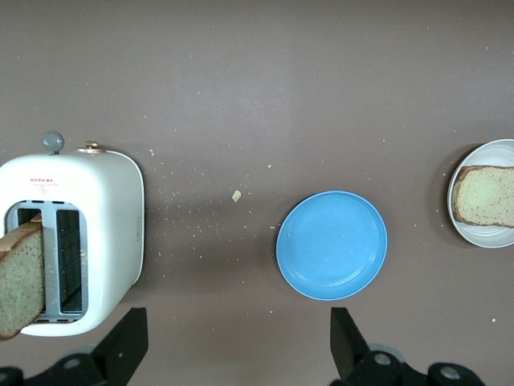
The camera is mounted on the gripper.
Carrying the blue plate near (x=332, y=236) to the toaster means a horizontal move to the left in the frame.
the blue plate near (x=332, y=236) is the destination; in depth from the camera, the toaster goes farther
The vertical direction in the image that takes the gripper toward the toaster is up.
